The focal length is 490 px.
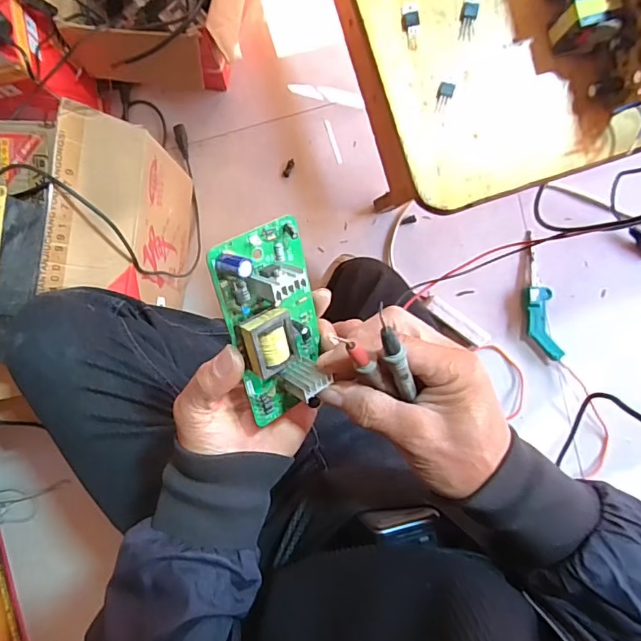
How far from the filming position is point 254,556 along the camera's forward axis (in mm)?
352

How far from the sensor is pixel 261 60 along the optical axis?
89.3 centimetres

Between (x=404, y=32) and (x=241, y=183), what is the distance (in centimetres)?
58.3

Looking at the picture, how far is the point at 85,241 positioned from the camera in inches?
22.42

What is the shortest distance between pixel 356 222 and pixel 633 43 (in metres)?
0.597

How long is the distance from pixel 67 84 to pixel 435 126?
2.308 ft

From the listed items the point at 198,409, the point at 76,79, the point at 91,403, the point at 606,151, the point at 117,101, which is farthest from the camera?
the point at 117,101

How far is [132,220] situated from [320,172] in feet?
1.311

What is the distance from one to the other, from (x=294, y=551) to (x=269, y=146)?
2.326 feet

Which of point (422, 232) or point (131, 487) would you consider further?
point (422, 232)

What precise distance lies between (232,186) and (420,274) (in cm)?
37.9

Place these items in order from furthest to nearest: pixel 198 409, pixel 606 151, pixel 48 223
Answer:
pixel 48 223 > pixel 606 151 > pixel 198 409

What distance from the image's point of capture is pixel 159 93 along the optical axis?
2.909 feet

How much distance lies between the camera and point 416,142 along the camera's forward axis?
358 mm

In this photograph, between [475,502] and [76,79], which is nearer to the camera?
[475,502]

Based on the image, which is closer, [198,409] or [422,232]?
[198,409]

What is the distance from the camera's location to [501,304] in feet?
2.990

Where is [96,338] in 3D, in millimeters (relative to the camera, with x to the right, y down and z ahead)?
(-228, 19, 472)

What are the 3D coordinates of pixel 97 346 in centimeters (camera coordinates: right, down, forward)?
(-22.6, 2.6, 46.9)

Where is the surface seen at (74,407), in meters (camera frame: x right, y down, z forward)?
(-0.239, 0.084, 0.446)

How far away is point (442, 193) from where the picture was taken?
35.9 centimetres

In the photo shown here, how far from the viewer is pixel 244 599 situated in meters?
0.329

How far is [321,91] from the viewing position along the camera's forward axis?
884mm
